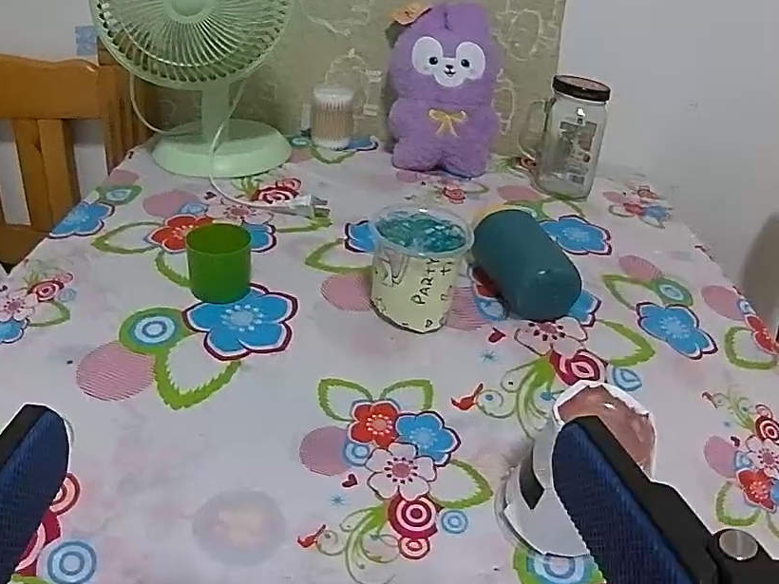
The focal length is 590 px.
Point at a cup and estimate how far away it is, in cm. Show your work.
Pixel: (218, 252)
Opposite edges: (218, 222), (218, 303)
Apparent size = 303 - 222 = 81 px
Real size: about 6.9 cm
Depth = focal length * real size / apparent size = 590 * 6.9 / 81 = 50.3 cm
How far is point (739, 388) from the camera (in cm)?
36.6
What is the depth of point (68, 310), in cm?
44.1
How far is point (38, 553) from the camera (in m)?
0.252
